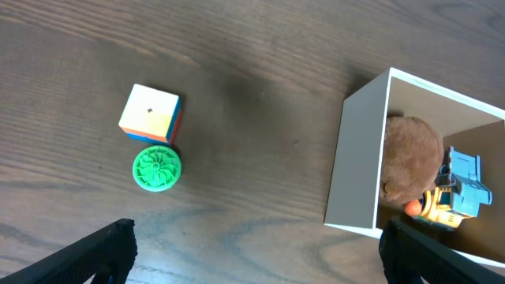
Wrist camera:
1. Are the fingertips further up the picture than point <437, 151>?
No
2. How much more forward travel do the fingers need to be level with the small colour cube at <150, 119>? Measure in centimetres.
18.2 centimetres
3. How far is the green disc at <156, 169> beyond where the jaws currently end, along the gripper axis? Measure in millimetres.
169 millimetres
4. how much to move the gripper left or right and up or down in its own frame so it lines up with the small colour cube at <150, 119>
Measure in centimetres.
11.0 centimetres to the left; 2.5 centimetres down
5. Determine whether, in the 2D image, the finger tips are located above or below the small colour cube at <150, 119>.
Below
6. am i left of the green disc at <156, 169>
No
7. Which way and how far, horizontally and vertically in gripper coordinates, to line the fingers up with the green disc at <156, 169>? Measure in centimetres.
10.8 centimetres to the left; 7.9 centimetres down
